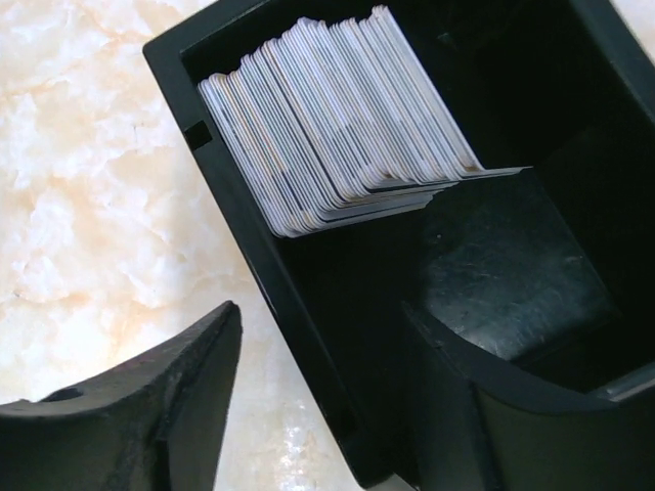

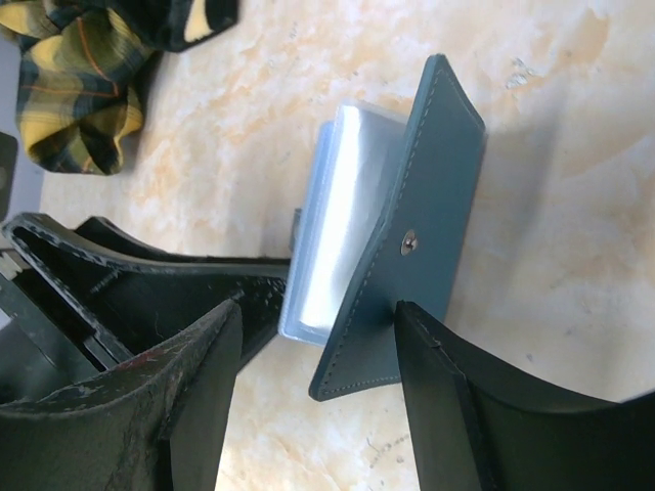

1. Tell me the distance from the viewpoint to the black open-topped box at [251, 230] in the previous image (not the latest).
0.123 m
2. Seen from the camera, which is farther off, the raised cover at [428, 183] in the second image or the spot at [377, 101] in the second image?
the spot at [377, 101] in the second image
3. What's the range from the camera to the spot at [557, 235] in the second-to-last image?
0.185 m
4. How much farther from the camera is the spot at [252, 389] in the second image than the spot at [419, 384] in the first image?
0.160 m
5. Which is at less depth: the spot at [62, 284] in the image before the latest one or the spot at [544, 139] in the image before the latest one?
the spot at [544, 139] in the image before the latest one
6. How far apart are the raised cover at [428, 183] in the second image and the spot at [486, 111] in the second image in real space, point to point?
0.069 m
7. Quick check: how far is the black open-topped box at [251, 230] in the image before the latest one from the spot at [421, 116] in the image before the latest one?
0.056 m
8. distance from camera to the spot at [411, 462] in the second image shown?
0.195 m
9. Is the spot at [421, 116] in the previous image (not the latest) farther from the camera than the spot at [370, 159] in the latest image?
no
